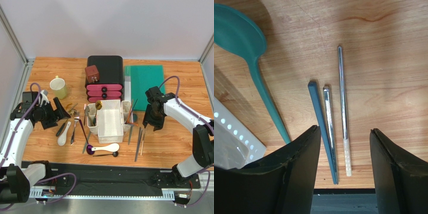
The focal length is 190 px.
**Question:** What is the depth gap between the gripper fingertips and the teal spoon at pixel (233, 33), along the approach direction only?
**Answer:** approximately 1.5 in

**Question:** In the photo, does the teal spoon at pixel (233, 33) appear to the left of the hand? True or false?
**Answer:** true

